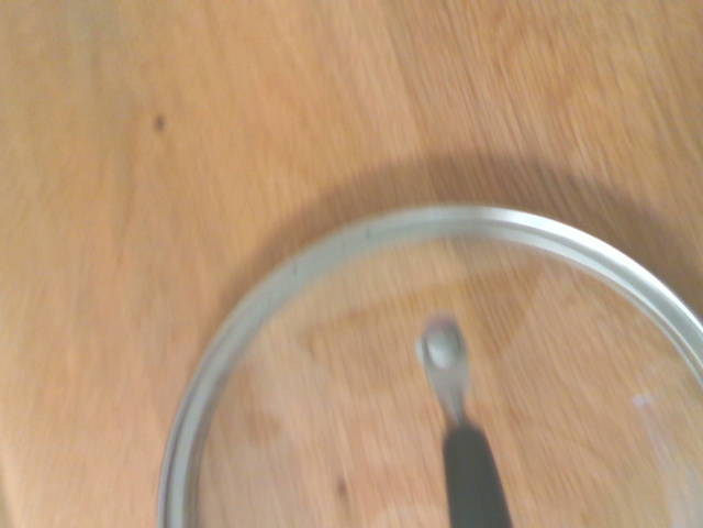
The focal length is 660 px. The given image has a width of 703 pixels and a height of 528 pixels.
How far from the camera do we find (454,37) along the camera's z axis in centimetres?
18.8

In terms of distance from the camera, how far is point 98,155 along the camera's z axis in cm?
19.3

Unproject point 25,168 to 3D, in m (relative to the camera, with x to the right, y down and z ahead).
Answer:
(-0.095, -0.026, 0.195)

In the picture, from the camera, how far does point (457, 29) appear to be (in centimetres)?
18.8

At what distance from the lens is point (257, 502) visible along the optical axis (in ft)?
0.607

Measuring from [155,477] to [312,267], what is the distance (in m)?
0.073

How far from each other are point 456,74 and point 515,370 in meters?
0.084

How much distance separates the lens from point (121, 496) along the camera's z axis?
0.617ft

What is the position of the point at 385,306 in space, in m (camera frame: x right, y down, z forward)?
(0.009, 0.014, 0.185)

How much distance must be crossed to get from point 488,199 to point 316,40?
0.218 feet

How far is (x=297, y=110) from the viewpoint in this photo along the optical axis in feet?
0.624

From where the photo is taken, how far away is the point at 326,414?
0.185 m

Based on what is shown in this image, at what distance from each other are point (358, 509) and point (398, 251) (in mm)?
72

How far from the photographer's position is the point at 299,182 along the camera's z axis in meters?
0.189

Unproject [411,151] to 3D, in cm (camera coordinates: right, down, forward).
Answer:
(1.6, -3.0, 18.7)

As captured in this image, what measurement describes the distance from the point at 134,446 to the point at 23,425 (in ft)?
0.107

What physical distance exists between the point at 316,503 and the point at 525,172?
10.8 cm

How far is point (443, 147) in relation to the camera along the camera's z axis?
7.35 inches
